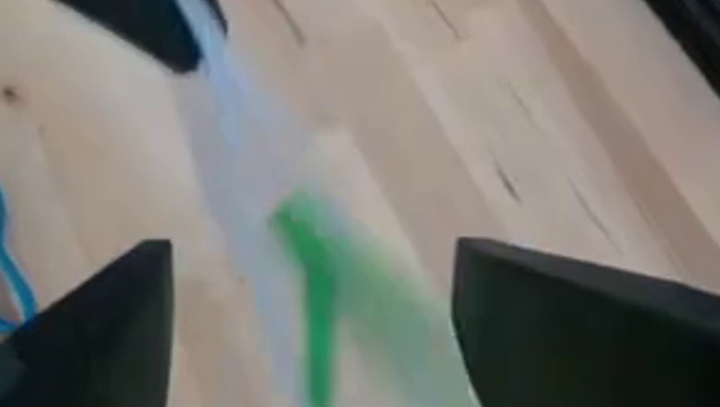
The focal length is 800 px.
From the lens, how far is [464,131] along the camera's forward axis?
388 millimetres

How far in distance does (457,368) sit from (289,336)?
0.230 feet

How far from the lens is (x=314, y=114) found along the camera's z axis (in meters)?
0.374

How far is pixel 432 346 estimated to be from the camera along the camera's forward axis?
0.346 meters

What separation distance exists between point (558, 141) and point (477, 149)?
0.133 feet

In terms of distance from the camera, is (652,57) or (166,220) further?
(652,57)

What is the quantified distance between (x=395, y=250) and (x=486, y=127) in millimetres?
80

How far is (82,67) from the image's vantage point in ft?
1.168

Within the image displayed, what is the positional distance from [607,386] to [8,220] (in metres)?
0.300

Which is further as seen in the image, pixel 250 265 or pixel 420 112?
pixel 420 112

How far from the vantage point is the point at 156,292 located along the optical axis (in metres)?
0.087

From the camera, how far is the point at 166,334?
9.6 cm

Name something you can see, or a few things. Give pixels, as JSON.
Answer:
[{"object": "bag", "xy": [245, 154]}]

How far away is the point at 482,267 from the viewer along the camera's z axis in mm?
101

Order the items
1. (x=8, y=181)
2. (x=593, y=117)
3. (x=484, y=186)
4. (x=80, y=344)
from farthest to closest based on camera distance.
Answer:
(x=593, y=117)
(x=484, y=186)
(x=8, y=181)
(x=80, y=344)

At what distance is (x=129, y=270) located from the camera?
90 mm

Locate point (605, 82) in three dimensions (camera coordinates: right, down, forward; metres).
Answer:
(0.119, -0.061, 0.415)

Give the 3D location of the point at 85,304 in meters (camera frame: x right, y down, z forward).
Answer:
(-0.028, 0.010, 0.079)
